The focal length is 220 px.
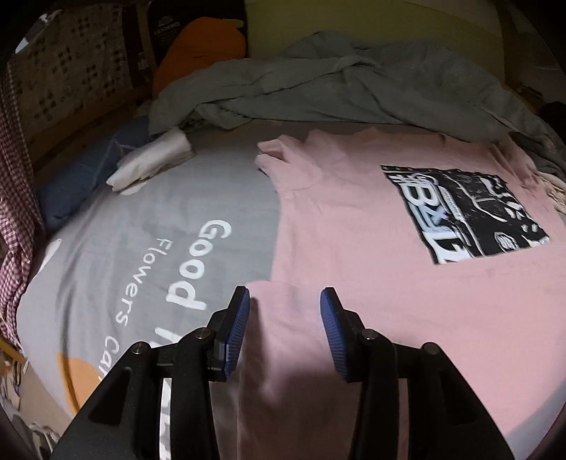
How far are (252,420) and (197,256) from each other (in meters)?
0.141

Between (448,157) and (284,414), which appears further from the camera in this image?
(448,157)

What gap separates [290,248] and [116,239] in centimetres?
22.1

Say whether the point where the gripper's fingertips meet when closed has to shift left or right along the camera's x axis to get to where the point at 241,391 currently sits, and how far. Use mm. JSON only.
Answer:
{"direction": "left", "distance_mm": 23}

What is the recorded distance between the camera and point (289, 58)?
1.997 ft

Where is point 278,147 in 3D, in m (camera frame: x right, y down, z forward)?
(-0.005, -0.120, 0.276)

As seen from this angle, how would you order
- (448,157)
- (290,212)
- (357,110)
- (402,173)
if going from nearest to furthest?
1. (290,212)
2. (402,173)
3. (448,157)
4. (357,110)

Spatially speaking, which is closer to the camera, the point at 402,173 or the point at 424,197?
the point at 424,197

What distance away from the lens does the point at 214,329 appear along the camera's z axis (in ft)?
0.267

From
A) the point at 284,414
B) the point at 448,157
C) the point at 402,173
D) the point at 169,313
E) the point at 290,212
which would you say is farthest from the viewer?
the point at 448,157

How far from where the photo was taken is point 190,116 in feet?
1.644

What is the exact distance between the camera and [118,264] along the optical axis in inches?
7.26

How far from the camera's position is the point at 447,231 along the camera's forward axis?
0.538ft

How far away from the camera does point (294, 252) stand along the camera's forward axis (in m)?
0.175

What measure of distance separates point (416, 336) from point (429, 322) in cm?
1.5

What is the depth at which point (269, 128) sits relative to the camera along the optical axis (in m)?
0.452

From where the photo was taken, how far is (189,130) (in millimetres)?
531

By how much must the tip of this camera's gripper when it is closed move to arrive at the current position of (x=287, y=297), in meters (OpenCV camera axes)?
(0.004, 0.007, 0.013)

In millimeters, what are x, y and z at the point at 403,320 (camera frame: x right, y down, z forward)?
(80, 55, 119)

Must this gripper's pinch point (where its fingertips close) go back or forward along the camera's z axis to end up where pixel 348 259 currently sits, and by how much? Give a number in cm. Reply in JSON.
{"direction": "forward", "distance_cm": 3.3}

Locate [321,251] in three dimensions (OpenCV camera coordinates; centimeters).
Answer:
(3.2, 1.2, 17.4)

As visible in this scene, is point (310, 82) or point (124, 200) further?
point (310, 82)

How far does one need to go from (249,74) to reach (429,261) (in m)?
0.657

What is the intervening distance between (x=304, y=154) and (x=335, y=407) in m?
0.277

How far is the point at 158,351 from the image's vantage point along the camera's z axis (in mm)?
70

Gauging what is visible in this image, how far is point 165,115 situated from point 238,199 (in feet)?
1.604

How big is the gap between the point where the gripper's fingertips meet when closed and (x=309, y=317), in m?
0.025
